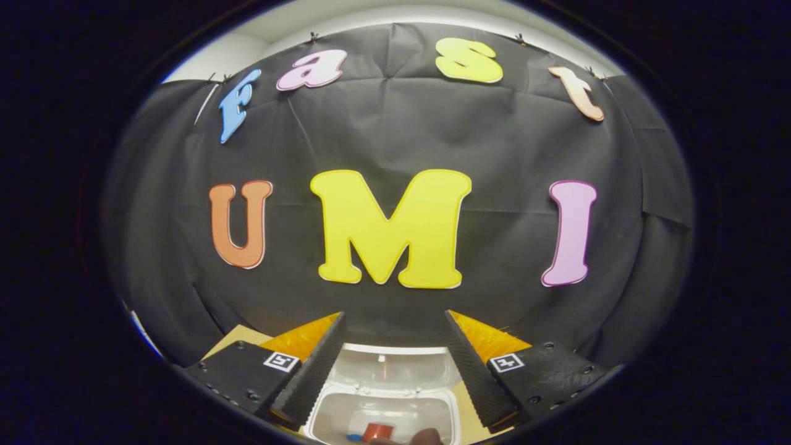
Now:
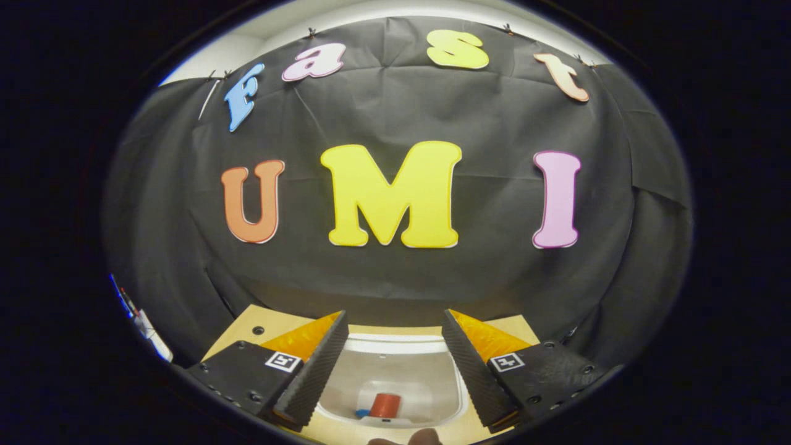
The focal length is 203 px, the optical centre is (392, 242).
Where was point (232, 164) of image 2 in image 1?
[221, 179]
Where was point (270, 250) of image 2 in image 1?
[257, 276]
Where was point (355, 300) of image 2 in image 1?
[345, 336]
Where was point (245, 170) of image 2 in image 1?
[232, 189]
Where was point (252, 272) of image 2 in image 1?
[239, 296]
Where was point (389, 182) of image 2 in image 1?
[387, 216]
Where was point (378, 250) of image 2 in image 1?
[372, 289]
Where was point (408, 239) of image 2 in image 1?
[406, 279]
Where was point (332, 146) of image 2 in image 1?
[323, 170]
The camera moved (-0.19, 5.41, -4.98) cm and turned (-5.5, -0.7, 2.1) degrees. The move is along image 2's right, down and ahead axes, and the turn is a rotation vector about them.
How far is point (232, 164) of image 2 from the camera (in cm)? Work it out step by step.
In image 1: (221, 179)
Lens distortion: too large to triangulate
Depth by eye ≈ 44.0 cm
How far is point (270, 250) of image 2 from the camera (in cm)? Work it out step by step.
In image 1: (257, 276)
Lens distortion: too large to triangulate
Depth by eye ≈ 52.7 cm
